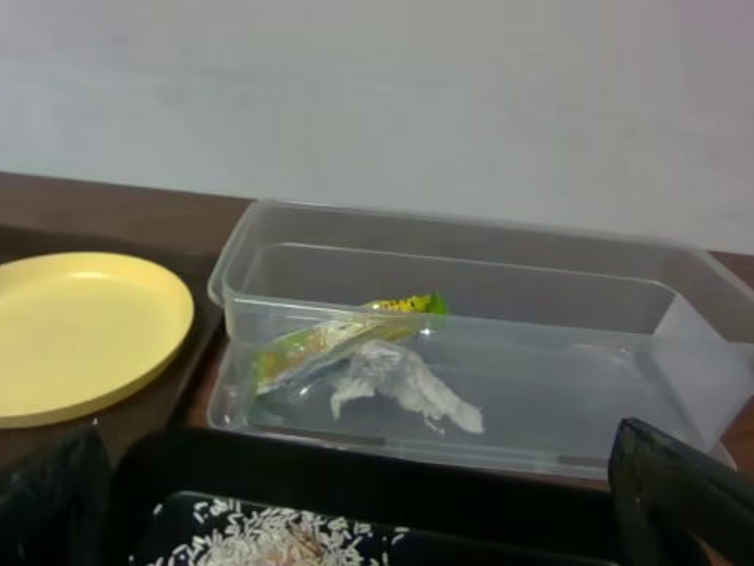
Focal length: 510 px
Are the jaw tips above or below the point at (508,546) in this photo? above
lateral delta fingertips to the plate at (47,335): left: 21.5 cm
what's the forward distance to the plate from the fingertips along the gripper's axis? 23.7 cm
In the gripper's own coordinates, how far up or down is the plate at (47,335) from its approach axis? down: 11.3 cm
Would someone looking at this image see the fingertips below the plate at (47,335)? yes
